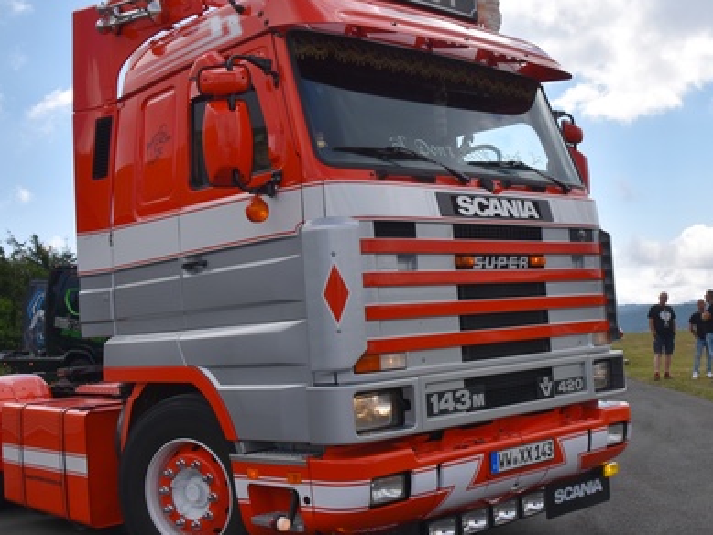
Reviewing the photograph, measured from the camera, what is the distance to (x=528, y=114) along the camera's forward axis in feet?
19.9

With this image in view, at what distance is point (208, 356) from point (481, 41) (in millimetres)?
2624

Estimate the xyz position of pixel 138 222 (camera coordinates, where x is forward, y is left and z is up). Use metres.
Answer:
(6.07, 1.42, 0.30)

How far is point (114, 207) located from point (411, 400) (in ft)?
9.02

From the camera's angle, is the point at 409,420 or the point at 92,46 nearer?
the point at 409,420

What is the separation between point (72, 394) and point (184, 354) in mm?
2686

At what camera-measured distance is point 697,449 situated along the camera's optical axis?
9699mm

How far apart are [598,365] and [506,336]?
1.05m

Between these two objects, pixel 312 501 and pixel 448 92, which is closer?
pixel 312 501

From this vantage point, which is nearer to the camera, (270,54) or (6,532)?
(270,54)

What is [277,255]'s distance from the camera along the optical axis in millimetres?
4895

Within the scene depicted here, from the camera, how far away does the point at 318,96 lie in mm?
4996

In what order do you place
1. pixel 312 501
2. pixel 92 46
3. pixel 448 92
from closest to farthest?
pixel 312 501, pixel 448 92, pixel 92 46

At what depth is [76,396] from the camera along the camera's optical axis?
7602 mm

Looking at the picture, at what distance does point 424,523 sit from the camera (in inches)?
198

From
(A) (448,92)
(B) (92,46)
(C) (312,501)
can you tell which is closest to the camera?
(C) (312,501)

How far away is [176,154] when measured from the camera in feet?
18.9

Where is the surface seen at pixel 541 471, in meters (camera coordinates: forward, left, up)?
(5.35, -1.09, -1.20)

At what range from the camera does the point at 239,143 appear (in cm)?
476

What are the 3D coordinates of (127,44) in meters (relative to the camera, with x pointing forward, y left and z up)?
(6.82, 1.69, 1.65)

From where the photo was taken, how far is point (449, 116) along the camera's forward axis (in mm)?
5582

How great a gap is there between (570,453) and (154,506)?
8.41 ft

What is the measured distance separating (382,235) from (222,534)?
78.7 inches
